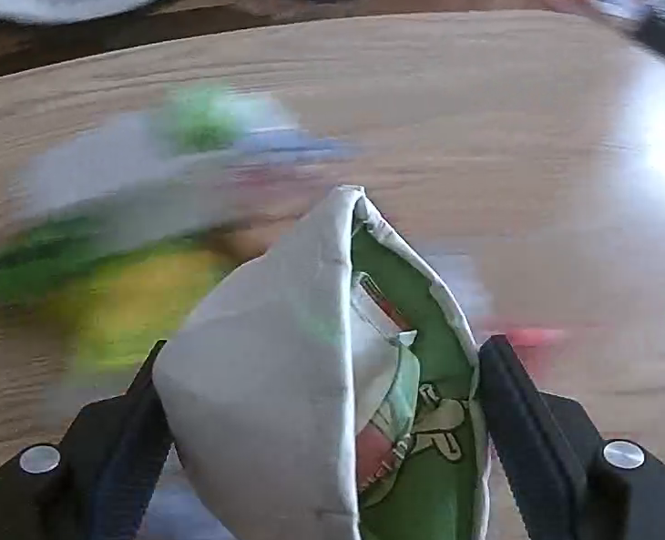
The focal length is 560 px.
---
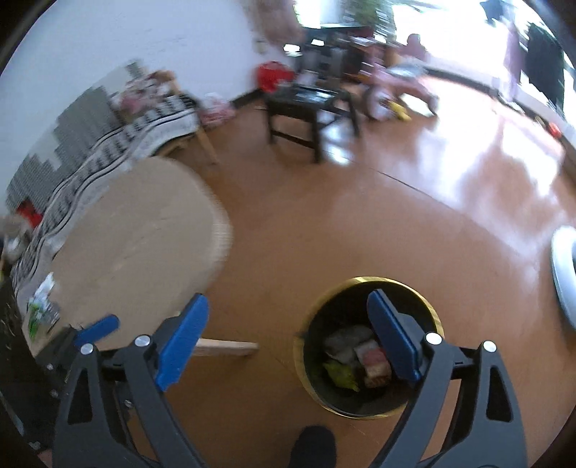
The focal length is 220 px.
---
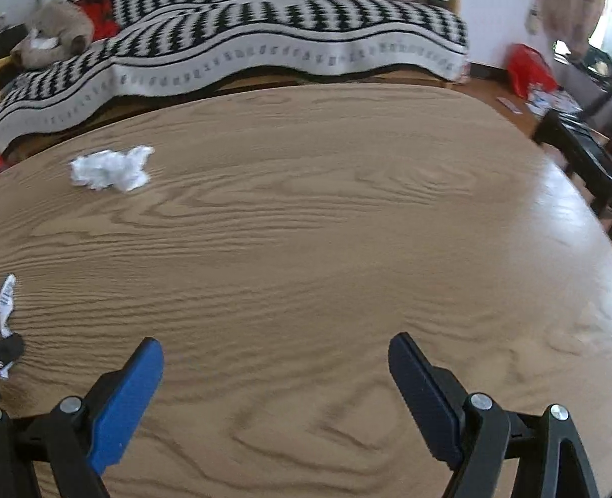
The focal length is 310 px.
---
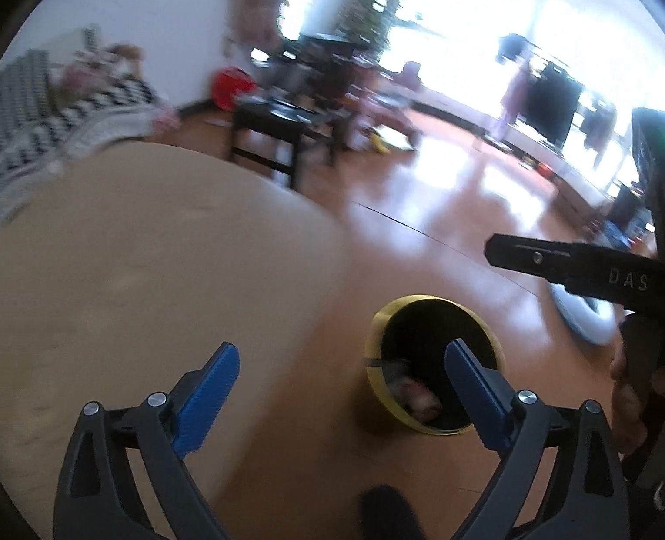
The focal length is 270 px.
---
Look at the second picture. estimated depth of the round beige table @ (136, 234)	11.7 inches
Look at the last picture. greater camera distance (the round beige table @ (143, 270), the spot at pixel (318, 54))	the spot at pixel (318, 54)
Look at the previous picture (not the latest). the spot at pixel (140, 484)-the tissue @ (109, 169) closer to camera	the spot at pixel (140, 484)
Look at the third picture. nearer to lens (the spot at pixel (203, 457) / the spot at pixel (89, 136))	the spot at pixel (203, 457)
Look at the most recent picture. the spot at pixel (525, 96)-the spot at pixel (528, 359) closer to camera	the spot at pixel (528, 359)
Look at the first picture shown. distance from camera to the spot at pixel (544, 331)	10.6 inches
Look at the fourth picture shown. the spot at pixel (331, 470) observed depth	17.4 inches
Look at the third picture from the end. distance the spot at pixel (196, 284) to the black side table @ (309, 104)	34.7 inches
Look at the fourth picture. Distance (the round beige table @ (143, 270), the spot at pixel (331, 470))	20.2 inches
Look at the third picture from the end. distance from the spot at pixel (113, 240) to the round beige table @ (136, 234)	2.9 inches
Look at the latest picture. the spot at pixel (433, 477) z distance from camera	17.3 inches
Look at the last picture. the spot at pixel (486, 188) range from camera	57.1 inches
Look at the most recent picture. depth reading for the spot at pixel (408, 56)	81.7 inches
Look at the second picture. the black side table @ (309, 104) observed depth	32.4 inches
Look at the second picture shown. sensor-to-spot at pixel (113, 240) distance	12.1 inches
